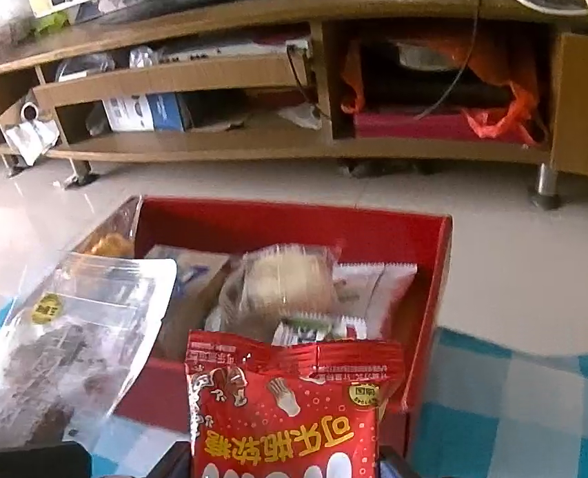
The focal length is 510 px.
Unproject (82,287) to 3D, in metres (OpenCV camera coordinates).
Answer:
(-0.092, 0.019, 0.211)

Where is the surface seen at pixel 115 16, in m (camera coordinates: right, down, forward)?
(-0.450, -0.599, 1.199)

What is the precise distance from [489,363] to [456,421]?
0.057m

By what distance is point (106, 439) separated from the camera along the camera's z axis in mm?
315

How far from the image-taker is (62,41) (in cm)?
113.4

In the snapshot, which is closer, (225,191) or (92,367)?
(92,367)

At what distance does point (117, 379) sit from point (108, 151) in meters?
1.062

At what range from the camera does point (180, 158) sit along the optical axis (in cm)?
105.4

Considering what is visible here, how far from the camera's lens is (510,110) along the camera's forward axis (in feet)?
2.547

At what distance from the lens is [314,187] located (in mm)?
1058

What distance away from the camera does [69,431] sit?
6.40 inches

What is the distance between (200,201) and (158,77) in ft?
2.066

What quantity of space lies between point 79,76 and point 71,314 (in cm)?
100.9

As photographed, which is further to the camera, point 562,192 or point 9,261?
point 9,261

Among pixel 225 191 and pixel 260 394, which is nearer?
pixel 260 394

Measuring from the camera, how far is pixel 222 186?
44.41 inches

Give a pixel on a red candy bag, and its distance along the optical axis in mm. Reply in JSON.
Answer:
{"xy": [287, 471], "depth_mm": 125}

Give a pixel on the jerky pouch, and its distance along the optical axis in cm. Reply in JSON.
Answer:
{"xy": [76, 354], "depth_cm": 18.8}

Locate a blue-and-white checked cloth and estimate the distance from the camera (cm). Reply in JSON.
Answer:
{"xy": [531, 409], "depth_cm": 29.1}

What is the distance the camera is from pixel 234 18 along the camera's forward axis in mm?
860
